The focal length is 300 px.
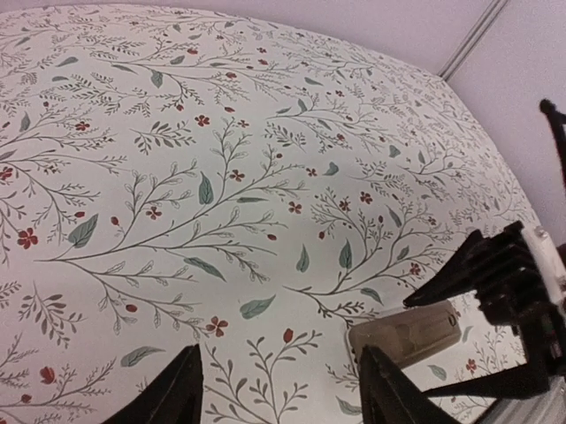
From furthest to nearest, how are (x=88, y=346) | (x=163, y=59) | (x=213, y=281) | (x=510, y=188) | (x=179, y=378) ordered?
(x=510, y=188) > (x=163, y=59) > (x=213, y=281) > (x=88, y=346) > (x=179, y=378)

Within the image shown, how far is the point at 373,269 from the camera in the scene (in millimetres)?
277

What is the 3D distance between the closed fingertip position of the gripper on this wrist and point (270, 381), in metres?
0.12

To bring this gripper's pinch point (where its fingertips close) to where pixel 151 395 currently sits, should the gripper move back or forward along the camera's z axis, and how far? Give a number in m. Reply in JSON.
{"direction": "back", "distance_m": 0.032}

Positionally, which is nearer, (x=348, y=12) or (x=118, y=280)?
(x=118, y=280)

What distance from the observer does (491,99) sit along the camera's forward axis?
66.5cm

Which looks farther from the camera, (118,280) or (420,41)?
(420,41)

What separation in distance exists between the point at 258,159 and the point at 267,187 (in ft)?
0.12

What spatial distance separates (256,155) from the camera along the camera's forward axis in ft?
1.00

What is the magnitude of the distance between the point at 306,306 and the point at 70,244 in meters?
0.19

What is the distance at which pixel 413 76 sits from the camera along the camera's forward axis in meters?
0.64

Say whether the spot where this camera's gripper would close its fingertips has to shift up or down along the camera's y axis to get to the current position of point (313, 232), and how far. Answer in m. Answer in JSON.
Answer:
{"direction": "up", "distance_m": 0.029}

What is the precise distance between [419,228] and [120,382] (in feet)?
1.11

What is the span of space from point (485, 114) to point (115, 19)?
0.90m

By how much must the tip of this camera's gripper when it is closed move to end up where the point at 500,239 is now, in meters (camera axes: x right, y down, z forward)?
(0.086, -0.039, 0.003)

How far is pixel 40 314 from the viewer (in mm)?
155

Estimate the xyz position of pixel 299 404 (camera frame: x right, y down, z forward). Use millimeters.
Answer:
(14, 142, 187)

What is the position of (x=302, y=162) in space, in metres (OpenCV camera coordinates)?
(0.024, -0.050, 0.323)

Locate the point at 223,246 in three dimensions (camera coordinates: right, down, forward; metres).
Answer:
(-0.046, 0.031, 0.237)

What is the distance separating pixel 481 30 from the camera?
24.80 inches

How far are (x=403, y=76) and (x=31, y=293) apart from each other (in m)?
0.74

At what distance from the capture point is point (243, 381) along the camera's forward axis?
0.18m

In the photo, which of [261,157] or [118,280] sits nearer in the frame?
[118,280]

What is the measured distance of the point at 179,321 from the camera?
19.4 cm

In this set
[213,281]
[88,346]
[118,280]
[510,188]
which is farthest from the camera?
[510,188]

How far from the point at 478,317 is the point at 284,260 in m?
0.25

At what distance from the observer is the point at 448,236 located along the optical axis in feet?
1.15
